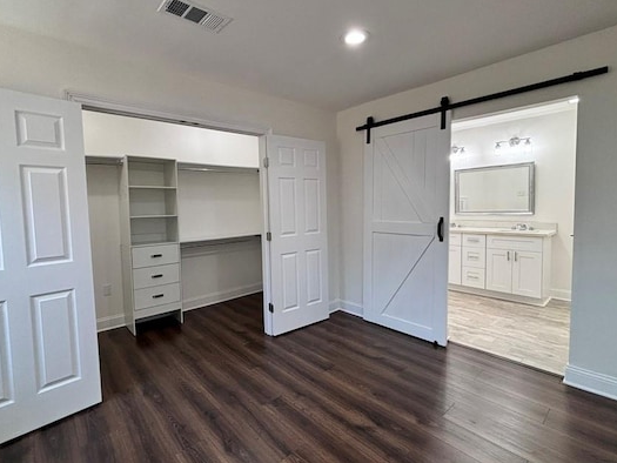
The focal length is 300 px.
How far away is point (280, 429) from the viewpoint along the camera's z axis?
1.92 m

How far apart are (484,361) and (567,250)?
2660 mm

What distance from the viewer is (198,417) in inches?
79.4

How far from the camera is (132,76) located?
2.26 m

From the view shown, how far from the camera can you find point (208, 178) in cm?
424

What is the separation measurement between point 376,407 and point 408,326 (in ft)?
4.40

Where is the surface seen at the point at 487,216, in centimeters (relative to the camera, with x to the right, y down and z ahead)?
(283, -25, 498)

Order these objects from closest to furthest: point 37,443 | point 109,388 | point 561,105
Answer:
point 37,443 < point 109,388 < point 561,105

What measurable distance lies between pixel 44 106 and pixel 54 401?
1.91 m

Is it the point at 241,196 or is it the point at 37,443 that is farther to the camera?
the point at 241,196

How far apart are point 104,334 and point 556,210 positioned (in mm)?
6030

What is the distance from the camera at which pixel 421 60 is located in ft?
8.14

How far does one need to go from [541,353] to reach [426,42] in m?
2.86

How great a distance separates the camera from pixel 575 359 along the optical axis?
2403 millimetres

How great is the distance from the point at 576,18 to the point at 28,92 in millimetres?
3566

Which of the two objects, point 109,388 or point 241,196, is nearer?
point 109,388

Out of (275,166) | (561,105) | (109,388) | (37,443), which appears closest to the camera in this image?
(37,443)

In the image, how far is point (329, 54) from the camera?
7.63ft

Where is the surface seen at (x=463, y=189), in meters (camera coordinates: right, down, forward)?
(2.58, -0.71, 5.19)

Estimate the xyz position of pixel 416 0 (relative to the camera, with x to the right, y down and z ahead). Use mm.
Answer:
(610, -1318, 1719)

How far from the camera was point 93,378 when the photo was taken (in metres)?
2.11

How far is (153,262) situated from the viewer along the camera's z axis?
3410 mm

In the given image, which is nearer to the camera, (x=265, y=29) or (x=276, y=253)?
(x=265, y=29)
